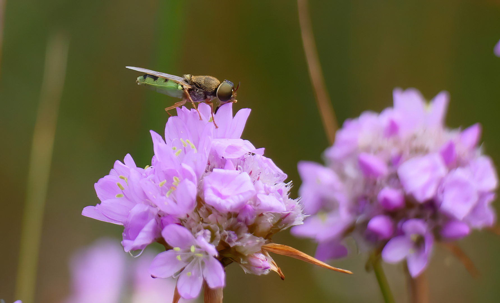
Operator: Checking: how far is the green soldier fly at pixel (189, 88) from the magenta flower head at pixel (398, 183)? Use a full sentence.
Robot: The actual distance between the green soldier fly at pixel (189, 88) and the magenta flower head at pixel (398, 183) is close to 0.019 metres.
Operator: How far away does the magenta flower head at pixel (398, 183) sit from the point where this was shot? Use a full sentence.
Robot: The magenta flower head at pixel (398, 183) has a depth from the camera of 0.051 metres.
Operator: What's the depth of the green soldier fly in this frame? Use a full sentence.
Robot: The camera sees the green soldier fly at a depth of 0.044 metres.
